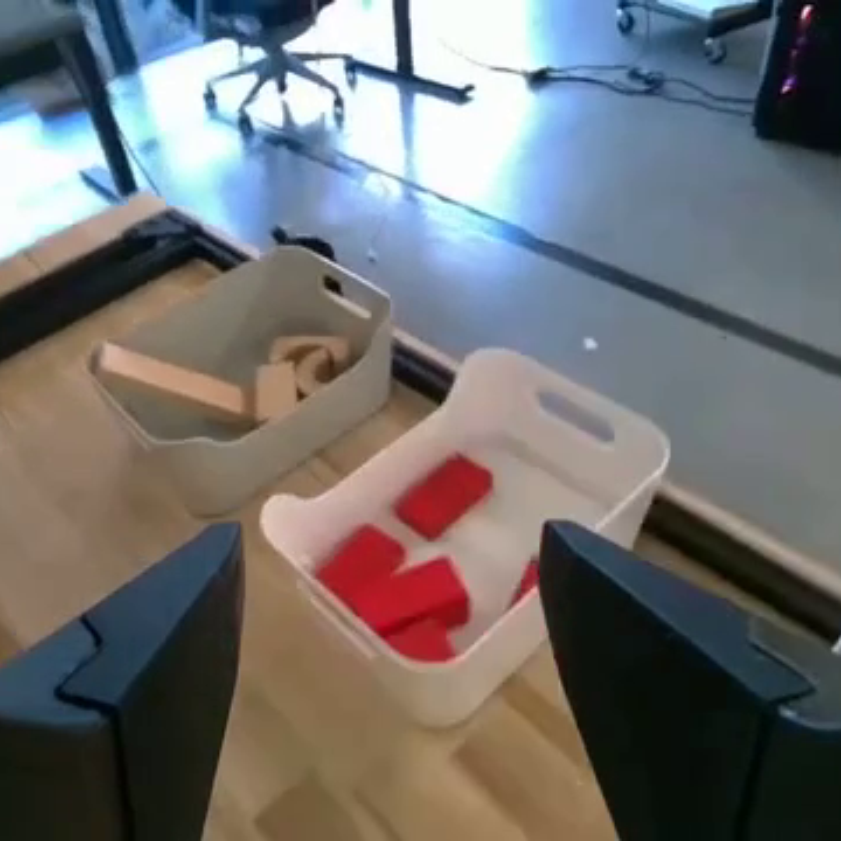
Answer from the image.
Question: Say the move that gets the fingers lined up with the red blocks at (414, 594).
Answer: 35 mm right, 182 mm down.

